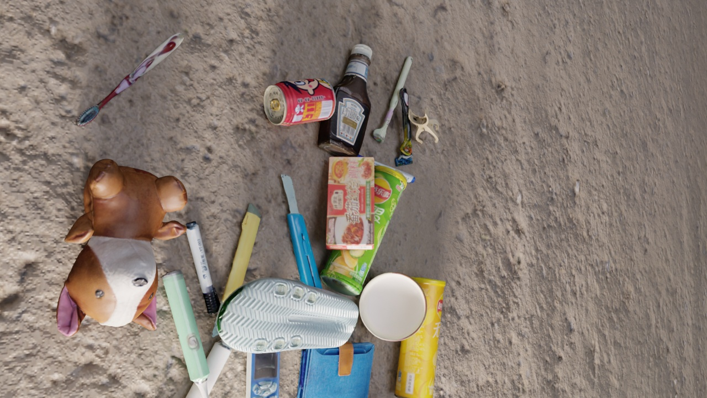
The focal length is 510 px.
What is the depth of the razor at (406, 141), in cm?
93.4
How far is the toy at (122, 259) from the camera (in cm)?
59.3
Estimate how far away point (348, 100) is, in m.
0.83
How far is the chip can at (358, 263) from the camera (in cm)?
84.2
